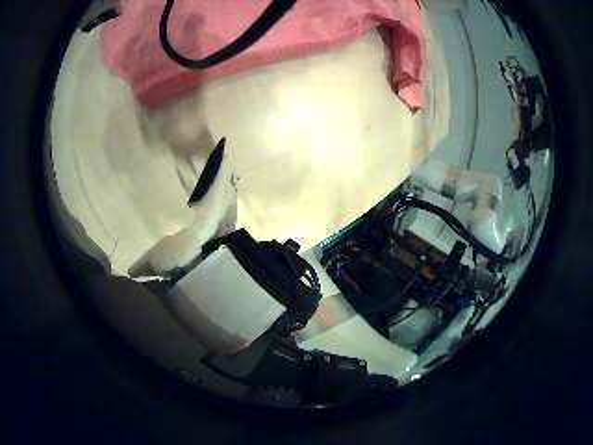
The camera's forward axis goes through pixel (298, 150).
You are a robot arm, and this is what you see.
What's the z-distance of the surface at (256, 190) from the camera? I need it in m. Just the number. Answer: 0.130
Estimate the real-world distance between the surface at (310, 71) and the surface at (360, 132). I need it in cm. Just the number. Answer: 9.8
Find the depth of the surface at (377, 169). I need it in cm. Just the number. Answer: 20.8
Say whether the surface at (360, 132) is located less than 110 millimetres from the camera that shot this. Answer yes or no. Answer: no
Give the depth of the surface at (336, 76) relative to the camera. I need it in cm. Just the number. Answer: 13.7
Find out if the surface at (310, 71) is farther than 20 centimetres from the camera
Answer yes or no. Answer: no
